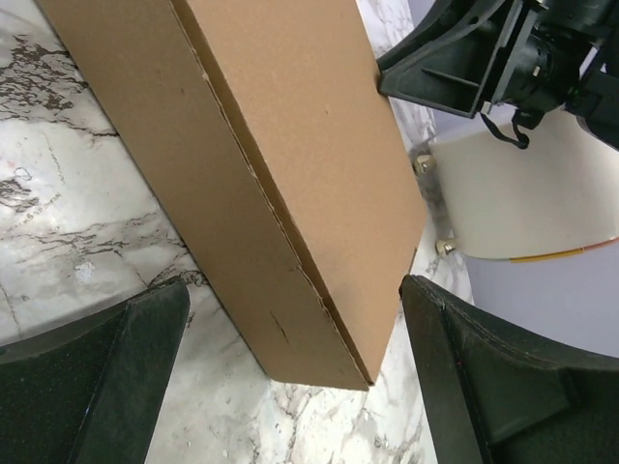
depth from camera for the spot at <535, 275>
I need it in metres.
In camera coordinates, the spot at <535, 275> has a depth of 0.703 metres.
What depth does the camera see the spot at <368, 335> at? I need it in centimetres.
Seen from the camera, the spot at <368, 335> lies at a depth of 18.3 centimetres.
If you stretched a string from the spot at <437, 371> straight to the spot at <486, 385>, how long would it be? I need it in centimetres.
Going straight from the spot at <437, 371> to the spot at <486, 385> covers 3.2 centimetres.
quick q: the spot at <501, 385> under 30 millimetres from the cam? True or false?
false
